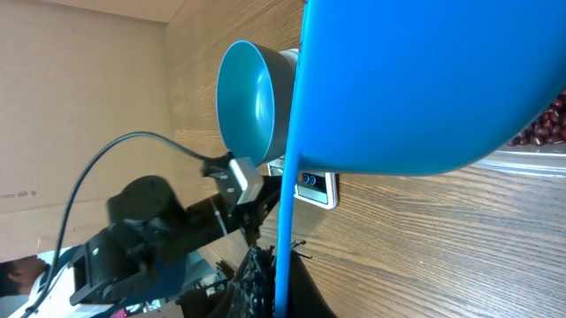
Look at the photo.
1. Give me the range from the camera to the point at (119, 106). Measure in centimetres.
about 101.6 cm
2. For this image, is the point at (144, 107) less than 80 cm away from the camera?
no
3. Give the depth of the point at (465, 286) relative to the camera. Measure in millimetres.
about 265 mm
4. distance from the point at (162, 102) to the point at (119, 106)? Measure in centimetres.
about 14.8 cm
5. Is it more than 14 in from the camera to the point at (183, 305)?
yes
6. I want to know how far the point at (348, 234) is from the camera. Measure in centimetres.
about 38.7 cm
